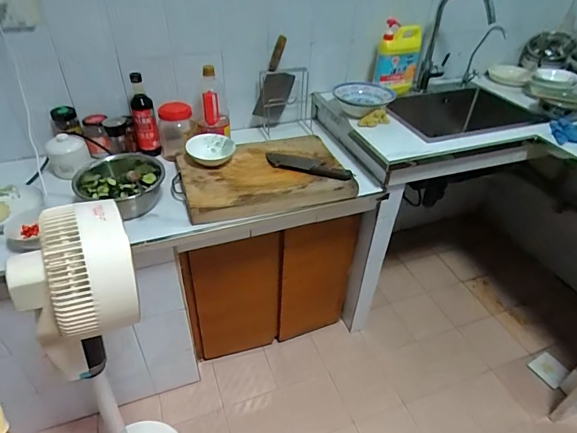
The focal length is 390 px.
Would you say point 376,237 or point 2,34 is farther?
point 376,237

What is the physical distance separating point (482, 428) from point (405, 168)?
3.038 ft

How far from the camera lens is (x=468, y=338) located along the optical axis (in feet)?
5.181

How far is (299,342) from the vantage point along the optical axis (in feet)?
4.854

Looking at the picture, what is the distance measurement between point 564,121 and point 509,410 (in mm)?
975

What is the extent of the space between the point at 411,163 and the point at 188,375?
98.0 cm

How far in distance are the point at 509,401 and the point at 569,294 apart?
2.608 feet

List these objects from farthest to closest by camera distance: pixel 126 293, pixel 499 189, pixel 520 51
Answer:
pixel 499 189, pixel 520 51, pixel 126 293

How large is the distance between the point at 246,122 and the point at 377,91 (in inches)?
16.83

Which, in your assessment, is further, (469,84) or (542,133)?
(469,84)

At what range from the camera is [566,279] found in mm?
1853

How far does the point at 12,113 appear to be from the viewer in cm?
103.3

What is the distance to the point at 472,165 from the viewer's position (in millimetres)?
1171

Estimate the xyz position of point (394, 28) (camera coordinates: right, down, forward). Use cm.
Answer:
(33.1, -58.6, 122.2)

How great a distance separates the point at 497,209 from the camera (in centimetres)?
186.6

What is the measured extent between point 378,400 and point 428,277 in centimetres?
67.1

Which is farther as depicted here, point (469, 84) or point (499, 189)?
point (499, 189)

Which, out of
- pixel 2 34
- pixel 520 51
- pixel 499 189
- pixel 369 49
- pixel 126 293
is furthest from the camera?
pixel 499 189

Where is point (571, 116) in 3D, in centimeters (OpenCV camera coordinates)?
(89.0, -31.5, 123.6)

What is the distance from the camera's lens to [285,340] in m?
1.482

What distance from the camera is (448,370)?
4.812 feet

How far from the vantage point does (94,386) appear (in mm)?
1024

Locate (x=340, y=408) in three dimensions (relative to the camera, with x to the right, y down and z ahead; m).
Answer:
(0.175, 0.645, 1.320)
